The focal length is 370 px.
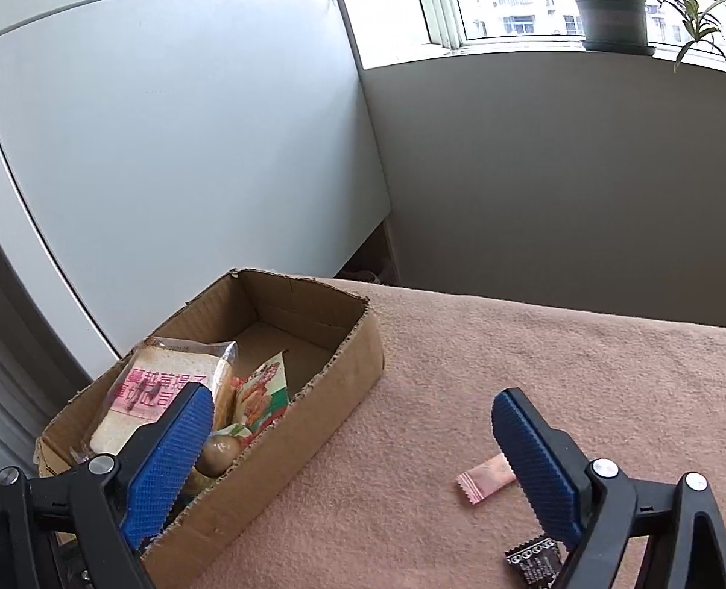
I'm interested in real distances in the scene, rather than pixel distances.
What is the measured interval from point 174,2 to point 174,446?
466mm

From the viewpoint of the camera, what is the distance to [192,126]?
36.4cm

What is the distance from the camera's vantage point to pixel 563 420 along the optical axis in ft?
0.67

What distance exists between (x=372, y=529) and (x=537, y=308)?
21.4cm

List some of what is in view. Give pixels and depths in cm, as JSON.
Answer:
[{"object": "grey wall", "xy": [590, 177], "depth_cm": 55.7}, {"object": "pink sachet", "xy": [487, 479], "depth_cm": 18.7}, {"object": "box", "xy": [324, 406], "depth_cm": 21.7}, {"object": "white cabinet", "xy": [179, 135], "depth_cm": 35.4}, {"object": "black sachet", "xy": [535, 566], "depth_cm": 13.4}]

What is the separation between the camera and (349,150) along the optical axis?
2.123 ft

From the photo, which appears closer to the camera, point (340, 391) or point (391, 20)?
point (340, 391)

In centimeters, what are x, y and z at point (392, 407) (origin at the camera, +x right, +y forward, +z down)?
(2.1, 25.0, 7.8)

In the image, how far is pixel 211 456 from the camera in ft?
0.53

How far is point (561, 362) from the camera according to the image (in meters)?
0.24

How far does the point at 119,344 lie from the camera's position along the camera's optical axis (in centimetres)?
32.3

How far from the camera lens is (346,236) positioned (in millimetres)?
674

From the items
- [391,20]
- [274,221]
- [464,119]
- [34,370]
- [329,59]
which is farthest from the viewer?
[391,20]

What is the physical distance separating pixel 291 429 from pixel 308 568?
8.4 centimetres

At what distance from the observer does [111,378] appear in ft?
0.84

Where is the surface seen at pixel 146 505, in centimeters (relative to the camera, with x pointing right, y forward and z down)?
(-5.0, 6.6, 5.0)

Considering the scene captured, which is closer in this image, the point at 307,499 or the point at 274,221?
the point at 307,499

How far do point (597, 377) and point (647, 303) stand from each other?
1.970 ft
